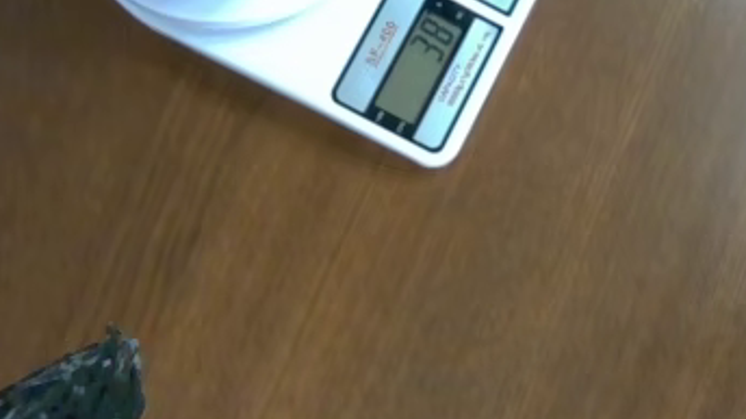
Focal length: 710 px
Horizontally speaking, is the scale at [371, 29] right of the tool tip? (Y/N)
N
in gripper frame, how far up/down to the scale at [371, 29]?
down: 2.4 cm
